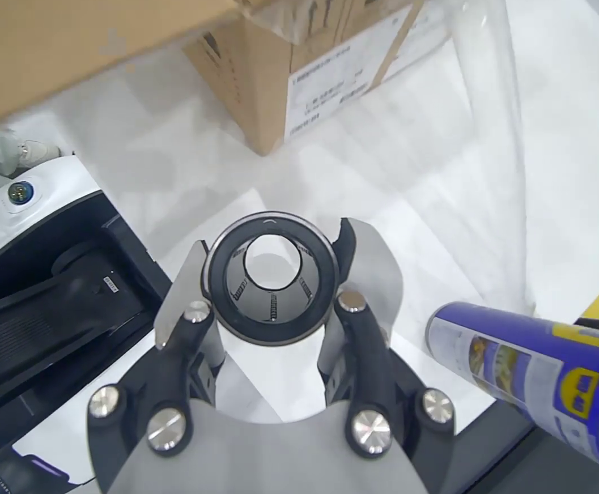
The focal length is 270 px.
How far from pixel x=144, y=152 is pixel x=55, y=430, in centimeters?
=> 55
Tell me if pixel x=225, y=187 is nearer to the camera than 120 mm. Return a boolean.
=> false
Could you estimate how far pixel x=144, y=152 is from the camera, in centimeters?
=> 26
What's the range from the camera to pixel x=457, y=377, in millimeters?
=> 266
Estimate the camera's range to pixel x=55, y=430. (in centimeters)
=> 43
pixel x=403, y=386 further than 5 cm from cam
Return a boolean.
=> true
